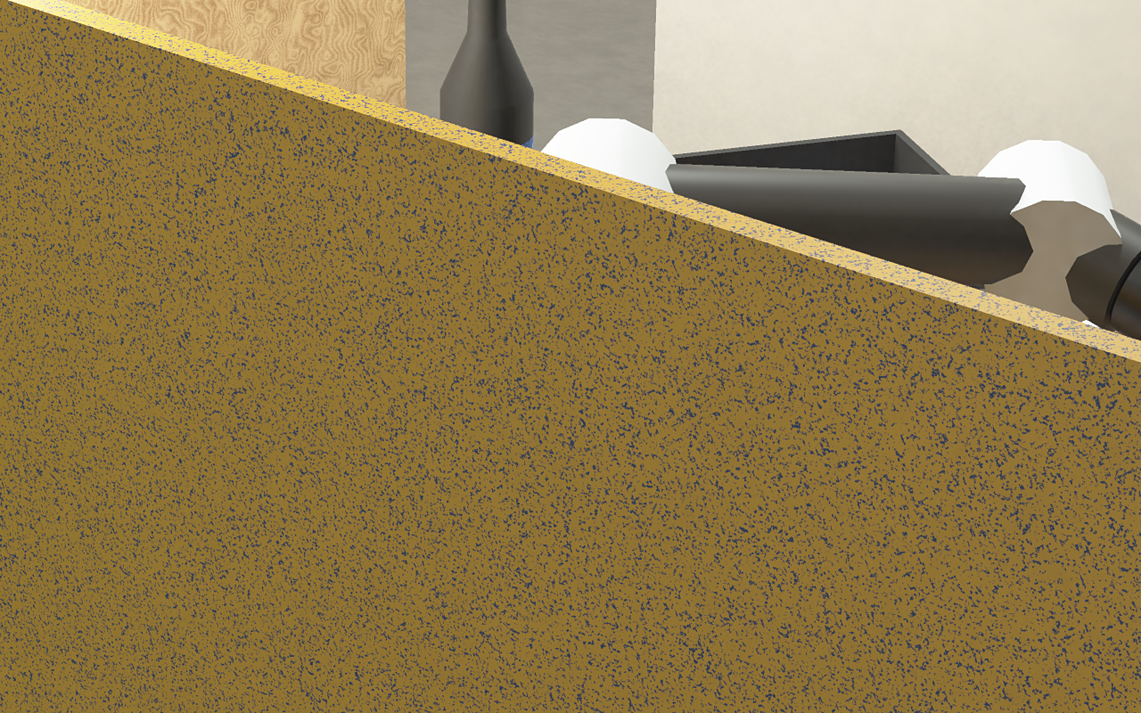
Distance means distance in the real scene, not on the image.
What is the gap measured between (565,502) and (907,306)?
27.4 centimetres

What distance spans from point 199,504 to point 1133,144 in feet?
3.434

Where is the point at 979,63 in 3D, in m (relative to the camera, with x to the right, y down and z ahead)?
(0.360, -0.258, 2.600)

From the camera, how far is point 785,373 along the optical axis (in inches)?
58.46

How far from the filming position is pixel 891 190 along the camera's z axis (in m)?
1.835

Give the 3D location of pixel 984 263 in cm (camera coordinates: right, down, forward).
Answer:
(26.3, -5.9, 187.2)

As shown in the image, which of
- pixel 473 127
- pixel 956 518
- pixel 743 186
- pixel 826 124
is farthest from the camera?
pixel 826 124

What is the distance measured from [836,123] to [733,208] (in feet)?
3.203

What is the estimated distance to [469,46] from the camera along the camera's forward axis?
2.349 m

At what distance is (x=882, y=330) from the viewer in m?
1.437

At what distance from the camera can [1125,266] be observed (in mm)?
1873

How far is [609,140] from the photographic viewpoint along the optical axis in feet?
5.739

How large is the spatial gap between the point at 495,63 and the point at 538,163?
0.809 metres

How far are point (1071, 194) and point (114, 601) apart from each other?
2.187 ft

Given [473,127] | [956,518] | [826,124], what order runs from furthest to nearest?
[826,124] → [473,127] → [956,518]

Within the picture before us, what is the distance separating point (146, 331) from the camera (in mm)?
1787

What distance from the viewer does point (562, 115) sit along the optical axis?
5043mm

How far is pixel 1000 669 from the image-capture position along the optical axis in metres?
1.466

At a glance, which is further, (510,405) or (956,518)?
(510,405)

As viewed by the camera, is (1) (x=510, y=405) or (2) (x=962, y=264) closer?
(1) (x=510, y=405)

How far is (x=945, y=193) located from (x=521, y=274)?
0.388 m

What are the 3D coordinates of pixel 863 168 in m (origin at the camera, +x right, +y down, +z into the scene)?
(0.234, -0.150, 2.361)

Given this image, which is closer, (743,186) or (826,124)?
(743,186)
